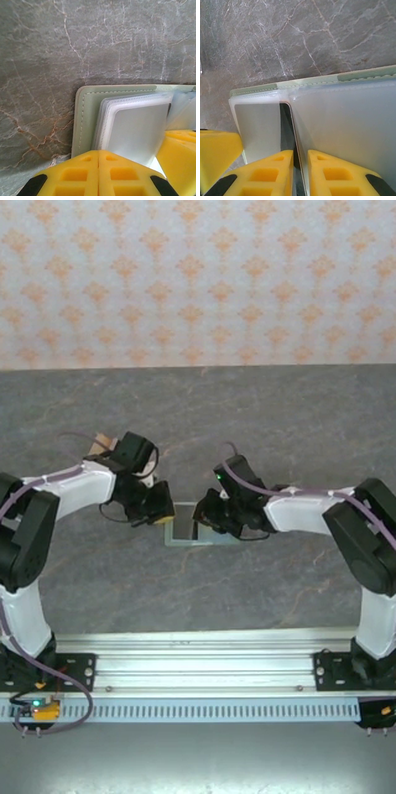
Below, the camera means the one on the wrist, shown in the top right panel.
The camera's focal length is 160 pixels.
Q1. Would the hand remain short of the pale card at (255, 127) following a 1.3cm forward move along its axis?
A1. yes

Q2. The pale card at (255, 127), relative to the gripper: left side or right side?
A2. left

